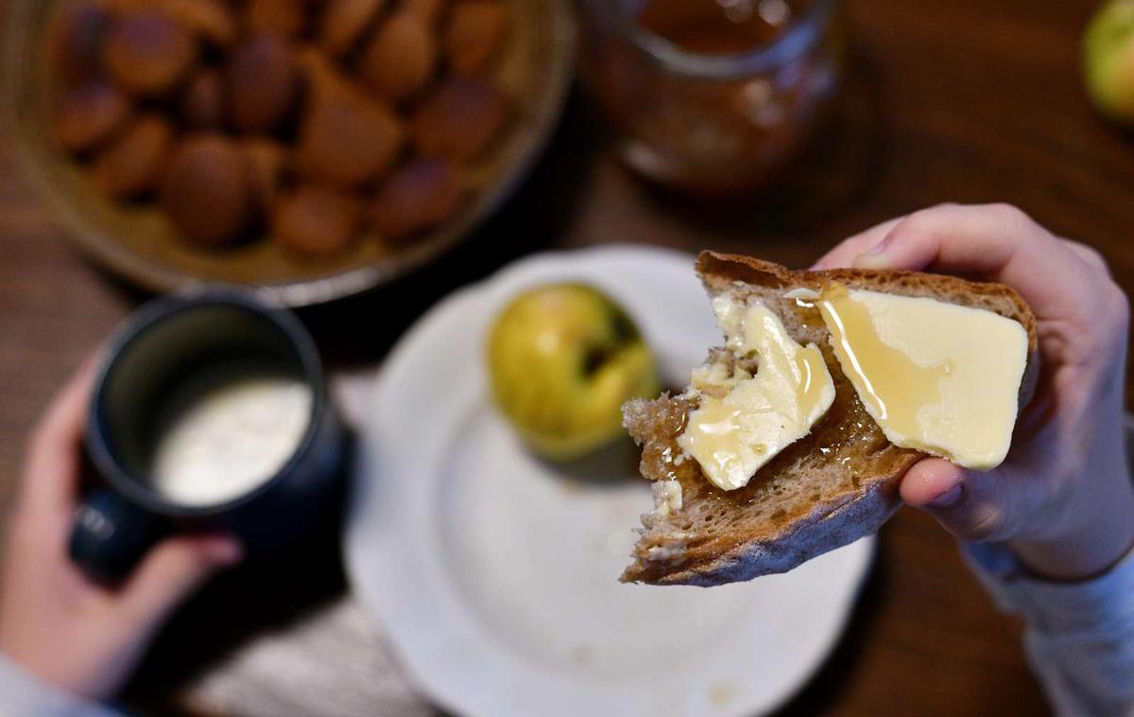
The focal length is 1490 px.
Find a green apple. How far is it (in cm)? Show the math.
Pixel: (567, 368)
Edges: (551, 286), (583, 454)
Span in the image = √((583 - 551)² + (454 - 286)²) = 171 px
Physical span ≈ 6.2 cm
Depth = focal length × physical span / span in the image = 1490 × 6.2 / 171 = 54.0 cm
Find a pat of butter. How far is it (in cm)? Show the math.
Pixel: (931, 371)
Edges: (820, 299), (1013, 426)
Span in the image = √((1013 - 820)² + (426 - 299)²) = 231 px
Physical span ≈ 6.0 cm
Depth = focal length × physical span / span in the image = 1490 × 6.0 / 231 = 38.7 cm
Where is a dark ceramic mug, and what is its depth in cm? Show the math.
Pixel: (146, 413)
Edges: (98, 579), (280, 308)
Span in the image = √((280 - 98)² + (579 - 308)²) = 326 px
Physical span ≈ 11.5 cm
Depth = focal length × physical span / span in the image = 1490 × 11.5 / 326 = 52.6 cm
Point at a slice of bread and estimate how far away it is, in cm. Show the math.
Pixel: (805, 470)
Edges: (656, 582), (945, 276)
Span in the image = √((945 - 656)² + (582 - 276)²) = 421 px
Physical span ≈ 11.2 cm
Depth = focal length × physical span / span in the image = 1490 × 11.2 / 421 = 39.6 cm
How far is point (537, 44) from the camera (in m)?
0.604
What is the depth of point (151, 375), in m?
0.543
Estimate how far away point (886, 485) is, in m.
0.391
